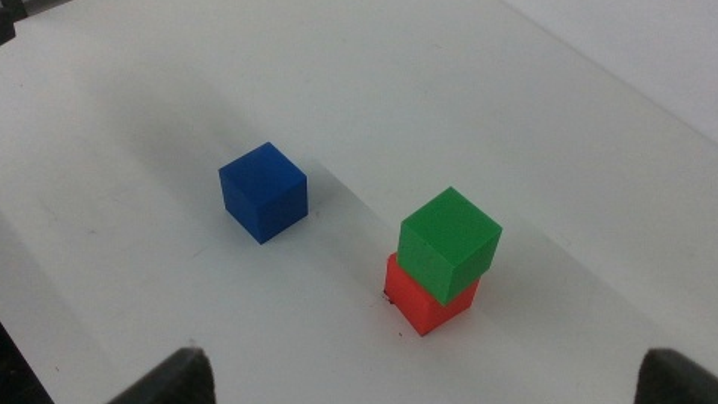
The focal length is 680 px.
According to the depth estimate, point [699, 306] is 56 centimeters from the camera.
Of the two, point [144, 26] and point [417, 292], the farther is point [144, 26].
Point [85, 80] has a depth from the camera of 67 centimeters.
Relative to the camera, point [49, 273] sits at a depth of 53 centimeters.
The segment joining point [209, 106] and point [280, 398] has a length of 30 centimeters.
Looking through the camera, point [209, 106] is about 66 centimeters away.
